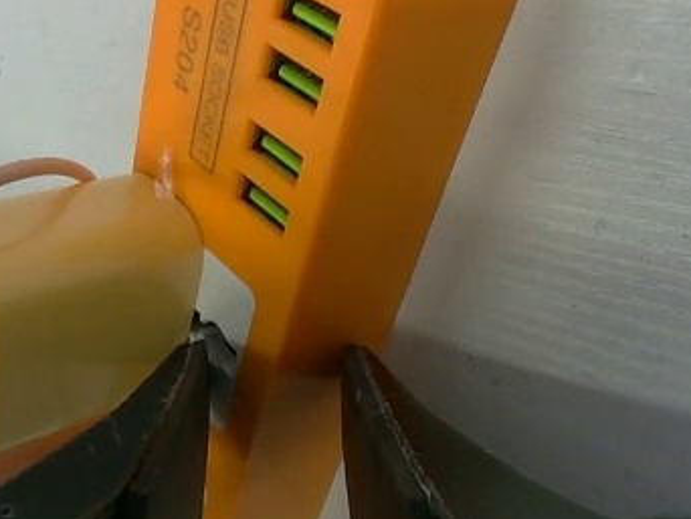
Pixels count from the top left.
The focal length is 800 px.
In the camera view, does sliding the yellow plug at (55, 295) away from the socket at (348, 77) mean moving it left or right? Left
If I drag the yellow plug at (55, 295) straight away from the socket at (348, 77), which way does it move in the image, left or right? Left
